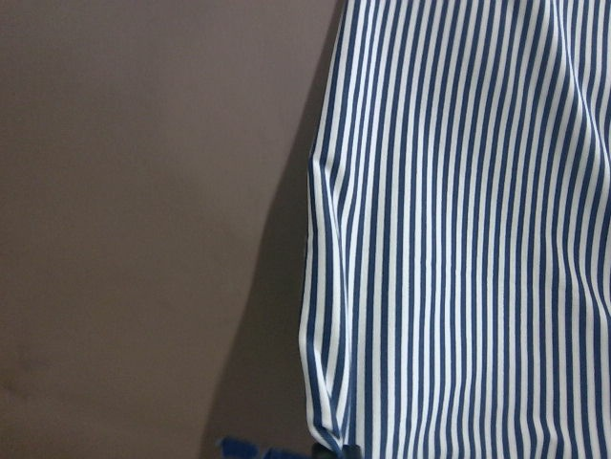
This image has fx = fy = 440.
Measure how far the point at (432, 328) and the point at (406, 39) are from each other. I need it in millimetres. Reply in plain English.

Just about 160 mm.

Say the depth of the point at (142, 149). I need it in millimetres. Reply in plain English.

Somewhere near 229 mm.

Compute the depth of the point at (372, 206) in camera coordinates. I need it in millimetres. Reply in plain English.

About 238 mm from the camera.

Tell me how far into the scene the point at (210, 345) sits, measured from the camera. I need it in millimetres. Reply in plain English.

I'd say 227 mm.

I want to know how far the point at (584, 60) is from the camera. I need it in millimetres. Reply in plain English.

Its depth is about 266 mm.

